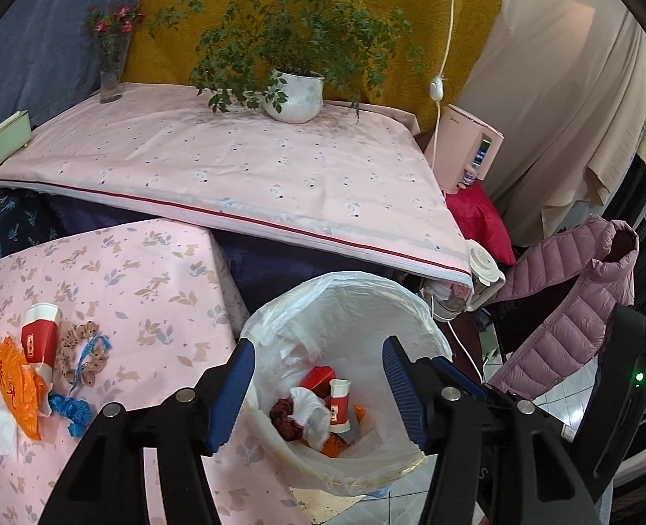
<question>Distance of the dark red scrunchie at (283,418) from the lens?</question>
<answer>0.377 meters.</answer>
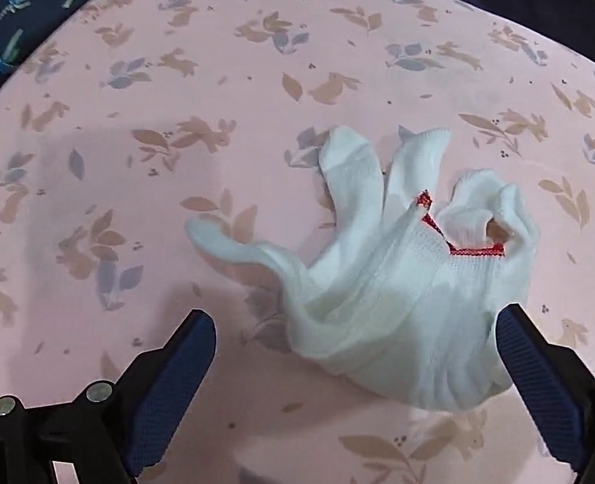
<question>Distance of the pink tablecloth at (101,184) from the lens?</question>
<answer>0.161 meters.</answer>
